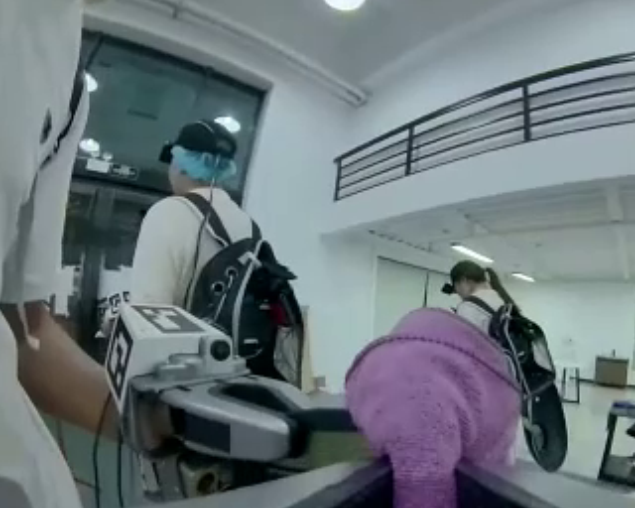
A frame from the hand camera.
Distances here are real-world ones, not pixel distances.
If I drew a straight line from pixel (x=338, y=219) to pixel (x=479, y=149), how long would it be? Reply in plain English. 2.1 metres or so.
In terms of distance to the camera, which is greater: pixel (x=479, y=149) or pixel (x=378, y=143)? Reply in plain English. Pixel (x=378, y=143), it's more distant.
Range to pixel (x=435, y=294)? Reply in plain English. I'd say 6.1 metres.
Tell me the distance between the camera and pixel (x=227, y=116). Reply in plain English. I'd say 4.8 metres.
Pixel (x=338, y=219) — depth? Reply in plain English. Somewhere near 4.3 metres.
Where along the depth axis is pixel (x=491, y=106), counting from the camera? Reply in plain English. It's roughly 2.7 metres from the lens.
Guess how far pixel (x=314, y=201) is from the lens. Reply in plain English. That's 4.7 metres.
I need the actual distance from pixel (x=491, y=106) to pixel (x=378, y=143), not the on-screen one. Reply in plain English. approx 1.7 metres
